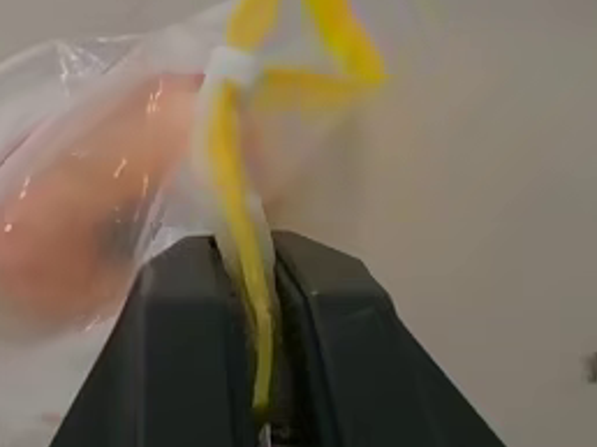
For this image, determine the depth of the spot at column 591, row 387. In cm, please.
roughly 16.7 cm
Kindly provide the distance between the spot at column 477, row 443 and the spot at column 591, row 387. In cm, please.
roughly 10.5 cm
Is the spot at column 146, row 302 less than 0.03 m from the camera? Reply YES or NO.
NO
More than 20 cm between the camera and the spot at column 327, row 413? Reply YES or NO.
NO
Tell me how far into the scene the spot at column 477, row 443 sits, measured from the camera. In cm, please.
roughly 7.0 cm
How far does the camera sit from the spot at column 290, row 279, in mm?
roughly 84 mm
